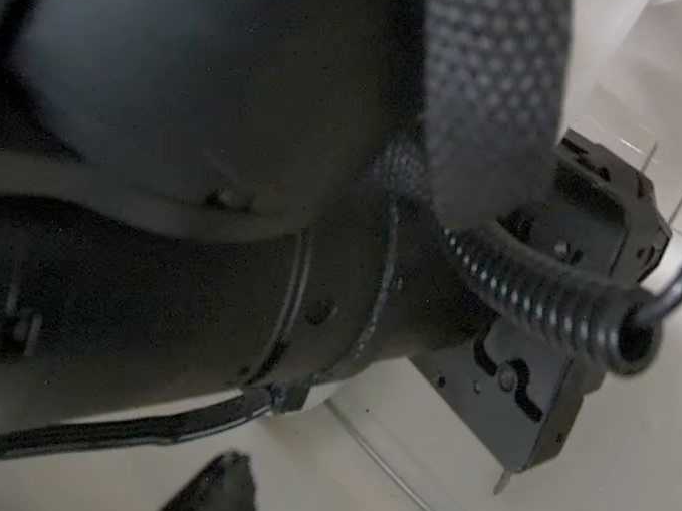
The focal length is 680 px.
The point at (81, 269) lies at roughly 10 centimeters from the camera.
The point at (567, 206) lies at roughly 14 centimeters from the camera.
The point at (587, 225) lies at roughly 14 centimeters from the camera.
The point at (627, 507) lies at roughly 25 centimeters from the camera.
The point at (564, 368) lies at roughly 15 centimeters from the camera.
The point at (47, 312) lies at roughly 10 centimeters from the camera.
